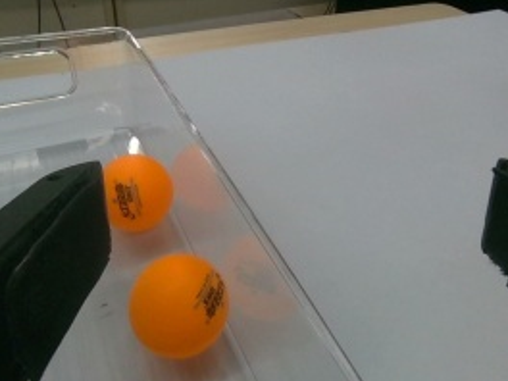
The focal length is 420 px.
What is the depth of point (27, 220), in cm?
6.6
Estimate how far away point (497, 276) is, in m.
0.23
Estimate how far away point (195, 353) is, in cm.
15.9
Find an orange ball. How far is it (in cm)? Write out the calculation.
Location: (177, 295)
Opposite edges: (178, 254), (178, 358)
Apparent size = 358 - 254 = 104 px
Actual size ≈ 3.8 cm
Depth = focal length · actual size / apparent size = 420 · 3.8 / 104 = 15.3 cm
